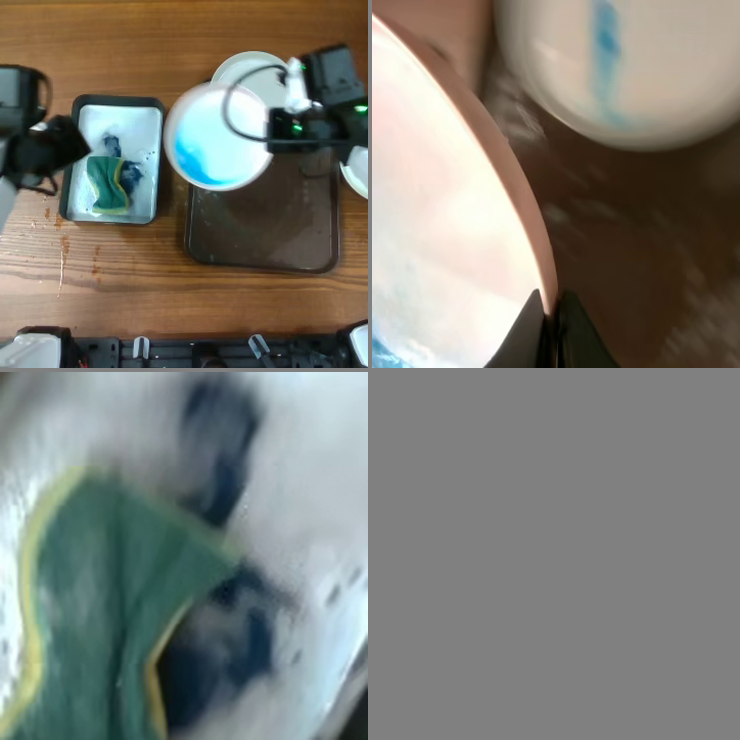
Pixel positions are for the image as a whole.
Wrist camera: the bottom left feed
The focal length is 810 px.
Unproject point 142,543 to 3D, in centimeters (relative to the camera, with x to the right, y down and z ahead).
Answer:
(-1.4, -0.4, 26.6)

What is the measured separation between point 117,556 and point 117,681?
0.141ft

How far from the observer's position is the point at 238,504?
303 mm

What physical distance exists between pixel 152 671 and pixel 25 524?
0.222 feet

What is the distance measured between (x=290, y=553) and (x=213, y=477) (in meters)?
0.043

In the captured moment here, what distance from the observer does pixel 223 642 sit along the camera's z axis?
30.6 cm

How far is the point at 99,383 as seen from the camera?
28.4 cm

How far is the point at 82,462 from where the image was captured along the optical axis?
28.4 centimetres

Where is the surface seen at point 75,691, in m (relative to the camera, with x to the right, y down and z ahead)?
(-0.037, 0.046, 0.271)

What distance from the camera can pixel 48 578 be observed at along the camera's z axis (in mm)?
262

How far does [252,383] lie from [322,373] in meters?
0.028

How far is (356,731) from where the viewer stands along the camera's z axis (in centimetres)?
32.8

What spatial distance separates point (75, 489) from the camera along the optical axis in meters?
0.258

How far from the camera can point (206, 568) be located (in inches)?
10.89

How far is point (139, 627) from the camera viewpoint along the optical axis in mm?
270

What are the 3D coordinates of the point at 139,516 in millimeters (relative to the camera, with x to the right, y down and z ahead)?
(-15, -13, 264)
